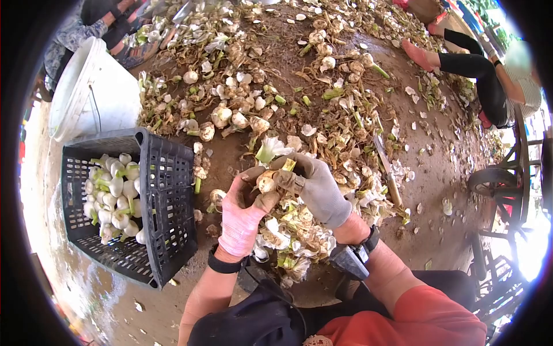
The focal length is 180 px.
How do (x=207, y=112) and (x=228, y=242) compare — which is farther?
(x=207, y=112)

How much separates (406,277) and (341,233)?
150 millimetres

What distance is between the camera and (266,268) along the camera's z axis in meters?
0.447

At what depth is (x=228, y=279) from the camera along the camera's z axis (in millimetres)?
235

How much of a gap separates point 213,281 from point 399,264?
32.3cm

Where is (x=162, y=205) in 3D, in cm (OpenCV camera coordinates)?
(-24.5, 7.0, 28.1)

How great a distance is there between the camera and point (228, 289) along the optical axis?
0.232 m

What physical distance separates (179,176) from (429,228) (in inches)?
36.73

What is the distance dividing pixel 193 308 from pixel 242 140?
0.413 m

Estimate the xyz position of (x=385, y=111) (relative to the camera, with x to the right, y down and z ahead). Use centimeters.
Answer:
(35.0, -20.9, 53.0)

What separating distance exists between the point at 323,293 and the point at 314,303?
1.97 inches

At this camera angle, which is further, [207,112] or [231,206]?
[207,112]

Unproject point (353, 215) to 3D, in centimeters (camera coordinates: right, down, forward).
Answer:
(10.0, 6.8, 24.7)

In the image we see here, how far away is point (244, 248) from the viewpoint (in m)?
0.239

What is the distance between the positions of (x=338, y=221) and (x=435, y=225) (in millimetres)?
698

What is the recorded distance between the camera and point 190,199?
0.431 metres

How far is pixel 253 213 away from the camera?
0.779 ft

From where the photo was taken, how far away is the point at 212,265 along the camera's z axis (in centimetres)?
22.8

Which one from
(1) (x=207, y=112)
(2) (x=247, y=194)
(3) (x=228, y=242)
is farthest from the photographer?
(1) (x=207, y=112)

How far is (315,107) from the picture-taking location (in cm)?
49.2

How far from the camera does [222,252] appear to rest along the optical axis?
232 millimetres

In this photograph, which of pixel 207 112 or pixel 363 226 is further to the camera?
pixel 207 112

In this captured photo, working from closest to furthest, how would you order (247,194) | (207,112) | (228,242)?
(228,242)
(247,194)
(207,112)
